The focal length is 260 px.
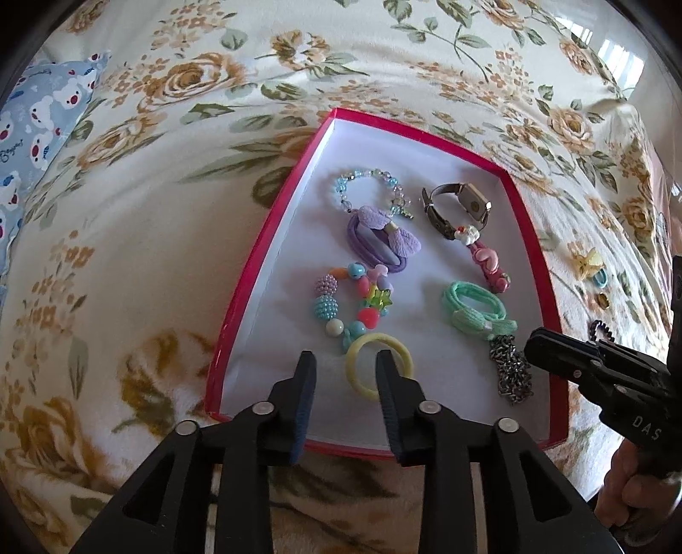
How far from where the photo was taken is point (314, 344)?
141 mm

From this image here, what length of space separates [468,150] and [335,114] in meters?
0.152

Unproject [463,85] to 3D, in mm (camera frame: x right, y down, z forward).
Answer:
(242, -425, 374)

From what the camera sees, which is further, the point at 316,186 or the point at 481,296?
the point at 316,186

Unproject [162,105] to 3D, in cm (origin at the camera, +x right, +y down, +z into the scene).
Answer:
(-28.5, -29.1, 25.3)

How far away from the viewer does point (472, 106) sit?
364mm

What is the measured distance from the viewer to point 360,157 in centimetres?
22.9

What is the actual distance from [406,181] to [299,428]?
221 millimetres

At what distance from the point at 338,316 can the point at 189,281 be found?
97 mm

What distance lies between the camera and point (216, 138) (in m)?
0.226

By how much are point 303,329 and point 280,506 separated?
0.111m

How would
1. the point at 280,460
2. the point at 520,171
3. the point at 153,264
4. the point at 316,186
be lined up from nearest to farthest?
1. the point at 280,460
2. the point at 153,264
3. the point at 316,186
4. the point at 520,171

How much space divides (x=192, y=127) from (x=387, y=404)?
353 millimetres

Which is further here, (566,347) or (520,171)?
(520,171)

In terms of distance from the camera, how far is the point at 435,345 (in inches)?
6.06

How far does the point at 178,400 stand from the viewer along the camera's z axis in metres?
0.114

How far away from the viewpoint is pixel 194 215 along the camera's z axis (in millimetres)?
168

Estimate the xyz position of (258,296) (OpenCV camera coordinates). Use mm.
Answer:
(-50, 2, 143)

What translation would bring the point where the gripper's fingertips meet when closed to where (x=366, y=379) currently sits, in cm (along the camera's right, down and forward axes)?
(1.1, 1.2, 0.5)

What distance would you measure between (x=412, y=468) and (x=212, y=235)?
0.636 feet

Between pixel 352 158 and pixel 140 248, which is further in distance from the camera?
pixel 352 158

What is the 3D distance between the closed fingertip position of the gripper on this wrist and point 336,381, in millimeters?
14

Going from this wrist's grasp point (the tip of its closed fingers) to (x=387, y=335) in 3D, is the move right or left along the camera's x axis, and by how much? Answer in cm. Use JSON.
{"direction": "right", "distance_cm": 2.4}

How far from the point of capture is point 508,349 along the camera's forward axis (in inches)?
5.99

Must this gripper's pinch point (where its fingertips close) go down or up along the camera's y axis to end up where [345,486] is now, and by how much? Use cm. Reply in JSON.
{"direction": "down", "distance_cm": 7.3}

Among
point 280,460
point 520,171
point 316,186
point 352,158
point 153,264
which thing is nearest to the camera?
point 280,460

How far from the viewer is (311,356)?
11.4 cm
